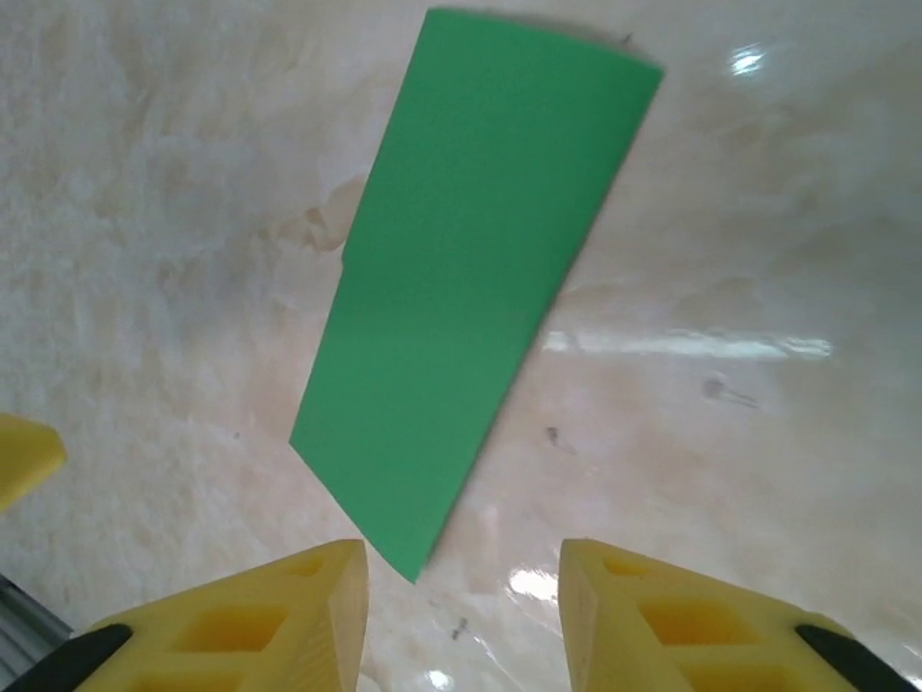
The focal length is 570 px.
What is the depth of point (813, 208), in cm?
13.6
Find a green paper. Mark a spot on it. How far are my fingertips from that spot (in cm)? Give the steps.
Where the fingertips would meet: pixel (465, 566), depth ≈ 9.3 cm
Green paper: pixel (516, 118), depth ≈ 18.2 cm
Forward = object depth - fingertip depth = 18.2 - 9.3 = 8.9 cm
Right of the fingertips ≈ 1.7 cm
Down from the fingertips ≈ -11.0 cm
Total distance = √(forward² + right² + down²) = √(8.9² + 1.7² + (-11.0)²) = 14.3 cm
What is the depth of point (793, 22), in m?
0.137
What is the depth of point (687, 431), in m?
0.156
